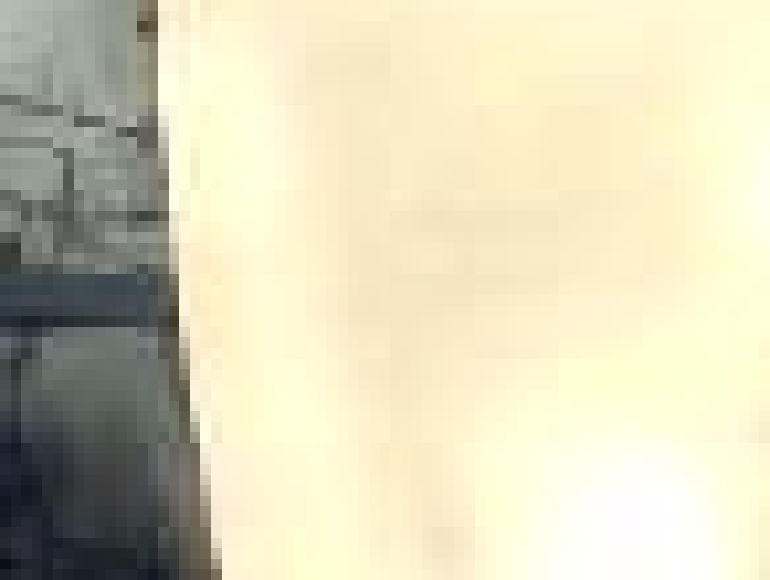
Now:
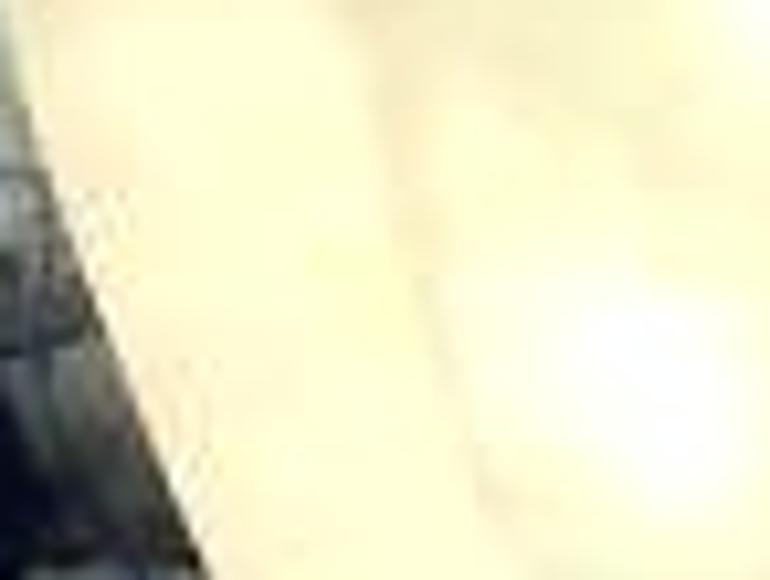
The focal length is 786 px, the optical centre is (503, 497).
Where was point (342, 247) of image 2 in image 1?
[608, 113]
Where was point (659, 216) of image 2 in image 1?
out of view
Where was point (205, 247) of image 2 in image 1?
[372, 93]
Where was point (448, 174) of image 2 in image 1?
out of view
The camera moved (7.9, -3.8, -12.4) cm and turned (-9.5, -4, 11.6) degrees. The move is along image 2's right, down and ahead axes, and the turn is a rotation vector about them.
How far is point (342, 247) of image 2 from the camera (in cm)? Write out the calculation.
Match in image 1: (608, 113)
Lens distortion: too large to triangulate
Estimated depth ≈ 29.6 cm
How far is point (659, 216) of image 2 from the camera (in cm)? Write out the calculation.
Match in image 1: out of view, so can't triangulate
Estimated depth ≈ 24.1 cm
